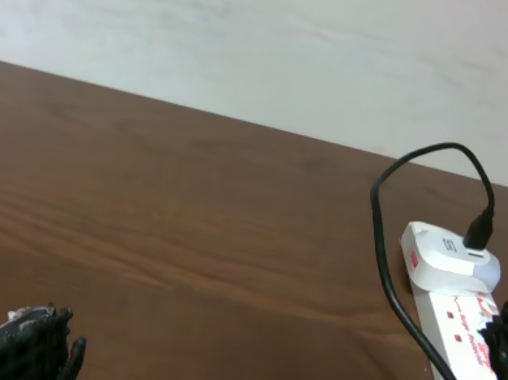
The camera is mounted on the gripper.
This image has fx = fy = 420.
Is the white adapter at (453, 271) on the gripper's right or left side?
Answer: right
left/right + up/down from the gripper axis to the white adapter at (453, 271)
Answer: right 13.9 centimetres; down 11.9 centimetres
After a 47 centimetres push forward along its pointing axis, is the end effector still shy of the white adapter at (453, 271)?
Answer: no
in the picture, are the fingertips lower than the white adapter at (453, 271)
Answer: yes
